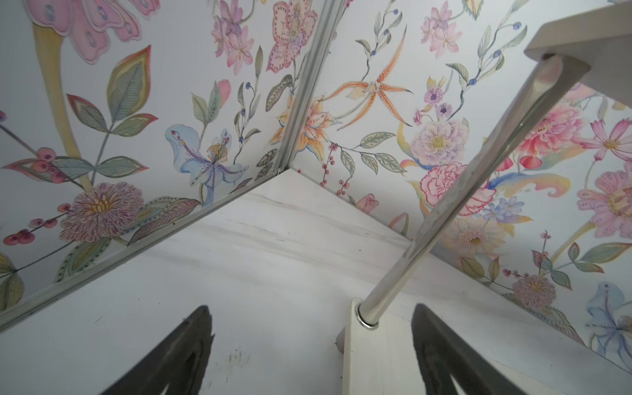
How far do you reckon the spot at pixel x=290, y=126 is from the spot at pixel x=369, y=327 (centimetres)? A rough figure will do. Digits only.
51

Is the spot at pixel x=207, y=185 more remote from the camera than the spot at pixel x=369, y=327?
Yes.

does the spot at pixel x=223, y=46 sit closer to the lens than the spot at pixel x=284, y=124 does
Yes.

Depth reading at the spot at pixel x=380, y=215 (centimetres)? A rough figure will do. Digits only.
64

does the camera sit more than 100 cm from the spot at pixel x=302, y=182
No.

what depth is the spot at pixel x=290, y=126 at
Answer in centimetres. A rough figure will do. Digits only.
63

